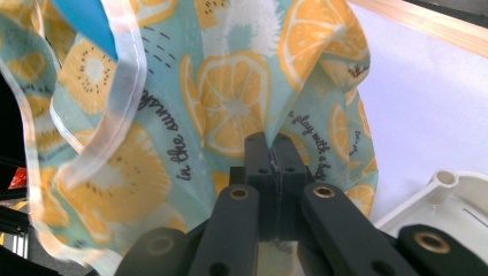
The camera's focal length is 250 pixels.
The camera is 27cm above the table.
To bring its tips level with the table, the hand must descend 17cm.
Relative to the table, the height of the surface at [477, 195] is 2cm.
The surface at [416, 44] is 0cm above the table.
